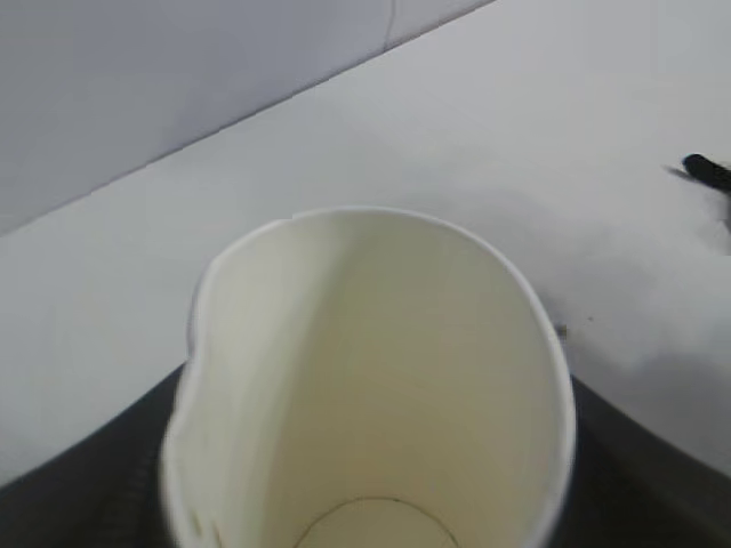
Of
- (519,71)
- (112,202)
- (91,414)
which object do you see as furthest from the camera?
(519,71)

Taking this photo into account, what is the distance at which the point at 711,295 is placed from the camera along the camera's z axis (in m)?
0.35

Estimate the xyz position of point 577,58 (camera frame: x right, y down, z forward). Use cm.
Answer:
(17.2, -16.8, 49.8)

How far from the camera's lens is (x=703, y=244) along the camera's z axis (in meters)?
0.38

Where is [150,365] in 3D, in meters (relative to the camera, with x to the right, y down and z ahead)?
(-0.110, 0.053, 0.292)

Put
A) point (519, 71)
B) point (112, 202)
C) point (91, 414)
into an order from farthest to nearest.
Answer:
1. point (519, 71)
2. point (112, 202)
3. point (91, 414)

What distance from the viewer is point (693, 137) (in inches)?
17.44

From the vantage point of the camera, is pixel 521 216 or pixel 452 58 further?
pixel 452 58

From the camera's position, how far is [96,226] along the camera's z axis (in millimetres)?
344

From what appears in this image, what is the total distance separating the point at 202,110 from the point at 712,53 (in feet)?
1.45

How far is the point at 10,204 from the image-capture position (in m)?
0.33

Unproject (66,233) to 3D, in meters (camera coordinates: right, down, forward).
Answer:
(-0.174, -0.014, 0.337)

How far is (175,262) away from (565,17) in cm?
41.8

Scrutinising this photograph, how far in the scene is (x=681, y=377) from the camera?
12.39 inches

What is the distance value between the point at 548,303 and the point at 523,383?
0.773 feet

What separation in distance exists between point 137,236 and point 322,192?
0.371ft

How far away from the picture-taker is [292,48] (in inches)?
16.05

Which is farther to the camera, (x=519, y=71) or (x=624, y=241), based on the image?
(x=519, y=71)

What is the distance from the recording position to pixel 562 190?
396mm

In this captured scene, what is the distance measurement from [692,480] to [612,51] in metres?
0.51

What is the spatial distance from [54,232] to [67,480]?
0.984 ft

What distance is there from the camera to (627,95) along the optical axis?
0.47 metres

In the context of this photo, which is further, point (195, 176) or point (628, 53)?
point (628, 53)
